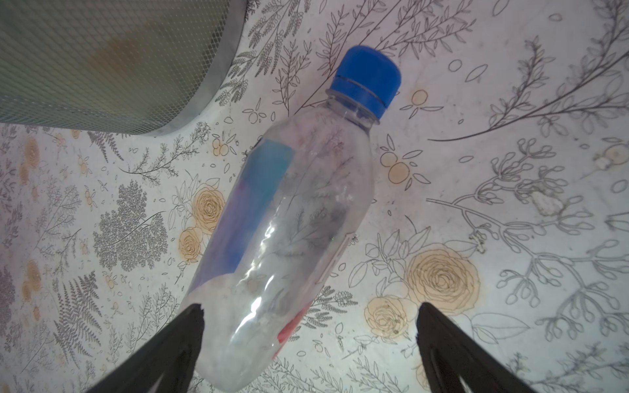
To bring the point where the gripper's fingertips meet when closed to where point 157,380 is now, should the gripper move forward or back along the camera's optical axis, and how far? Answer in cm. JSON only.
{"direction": "back", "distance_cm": 2.7}

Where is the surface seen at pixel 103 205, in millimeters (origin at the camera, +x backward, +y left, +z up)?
(-256, 242, -13)

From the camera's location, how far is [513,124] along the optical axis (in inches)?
4.55

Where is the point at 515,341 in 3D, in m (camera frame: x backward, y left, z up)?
(-0.121, -0.113, -0.076)

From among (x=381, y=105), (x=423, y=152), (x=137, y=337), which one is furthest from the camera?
(x=137, y=337)

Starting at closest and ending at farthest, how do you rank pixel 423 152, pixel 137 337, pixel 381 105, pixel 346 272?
1. pixel 381 105
2. pixel 423 152
3. pixel 346 272
4. pixel 137 337

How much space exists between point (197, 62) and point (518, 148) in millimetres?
204

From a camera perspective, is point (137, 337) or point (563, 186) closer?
point (563, 186)

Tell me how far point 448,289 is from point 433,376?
0.060 metres

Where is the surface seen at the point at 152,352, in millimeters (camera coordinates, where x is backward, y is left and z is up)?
(-68, 49, -46)

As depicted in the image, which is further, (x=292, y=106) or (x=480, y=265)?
(x=292, y=106)

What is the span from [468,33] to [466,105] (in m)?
0.036

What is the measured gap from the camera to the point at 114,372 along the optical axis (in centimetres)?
6.2

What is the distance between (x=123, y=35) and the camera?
0.388 feet

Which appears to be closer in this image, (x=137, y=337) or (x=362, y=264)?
(x=362, y=264)

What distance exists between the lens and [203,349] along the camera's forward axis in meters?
0.110

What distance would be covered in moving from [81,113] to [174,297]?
0.544 feet

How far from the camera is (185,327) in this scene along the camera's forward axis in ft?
0.270

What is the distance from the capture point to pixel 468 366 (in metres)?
0.066

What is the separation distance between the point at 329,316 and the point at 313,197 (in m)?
0.104

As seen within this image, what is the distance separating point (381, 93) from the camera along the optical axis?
104 millimetres

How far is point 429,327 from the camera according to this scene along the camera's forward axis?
0.283 feet

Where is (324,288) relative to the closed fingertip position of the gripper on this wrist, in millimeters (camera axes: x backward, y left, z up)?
(-65, -9, -14)

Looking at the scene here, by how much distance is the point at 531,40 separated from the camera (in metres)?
0.111

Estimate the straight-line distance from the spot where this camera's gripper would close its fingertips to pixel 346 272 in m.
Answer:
0.063

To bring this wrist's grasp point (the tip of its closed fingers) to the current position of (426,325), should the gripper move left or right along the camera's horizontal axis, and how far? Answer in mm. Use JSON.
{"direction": "right", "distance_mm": 46}

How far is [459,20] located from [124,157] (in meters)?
0.309
